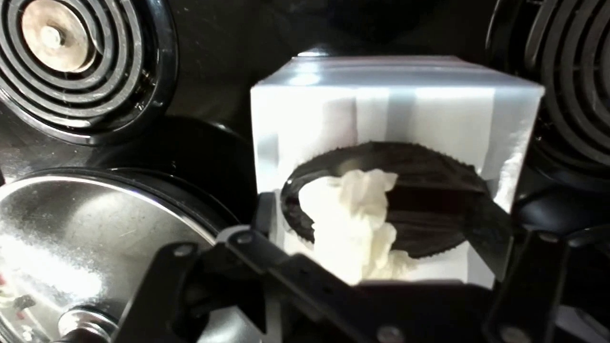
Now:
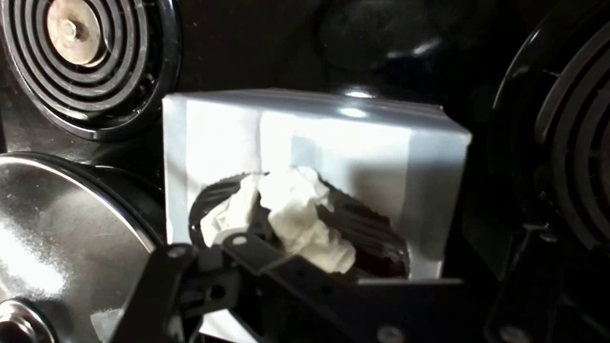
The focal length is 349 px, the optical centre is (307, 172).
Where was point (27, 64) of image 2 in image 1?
[10, 80]
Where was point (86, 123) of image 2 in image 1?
[89, 129]
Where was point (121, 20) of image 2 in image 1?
[108, 17]
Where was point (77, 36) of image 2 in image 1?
[62, 42]
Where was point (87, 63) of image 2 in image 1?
[78, 68]
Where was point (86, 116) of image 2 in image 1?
[88, 123]
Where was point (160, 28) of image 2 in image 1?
[150, 19]
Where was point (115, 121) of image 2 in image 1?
[117, 122]
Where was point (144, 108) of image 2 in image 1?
[148, 104]
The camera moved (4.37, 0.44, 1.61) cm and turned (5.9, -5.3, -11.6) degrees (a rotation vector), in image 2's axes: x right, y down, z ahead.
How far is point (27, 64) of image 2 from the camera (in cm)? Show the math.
Same point in image 1: (10, 80)
Lens distortion: small
Without the rotation = (10, 80) rotated by (-5.9, 5.3, 11.6) degrees = (87, 73)
Shift in x = 87 − 27 = 60 px
Pixels from centre = 87 − 307 = -220 px
Depth = (focal length × move right − pixels from centre × move ahead) / shift = (349 × 4.37 − (-220) × 1.61) / 60 = (1525.13 − (-354.2)) / 60 = 1879.33 / 60 = 31.3 cm
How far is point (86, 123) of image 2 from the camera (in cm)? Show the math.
Same point in image 1: (89, 129)
Lens distortion: small
Without the rotation = (89, 129) rotated by (-5.9, 5.3, 11.6) degrees = (142, 129)
Shift in x = 142 − 86 = 56 px
Pixels from centre = 142 − 307 = -165 px
Depth = (focal length × move right − pixels from centre × move ahead) / shift = (349 × 4.37 − (-165) × 1.61) / 56 = (1525.13 − (-265.65)) / 56 = 1790.78 / 56 = 32.0 cm
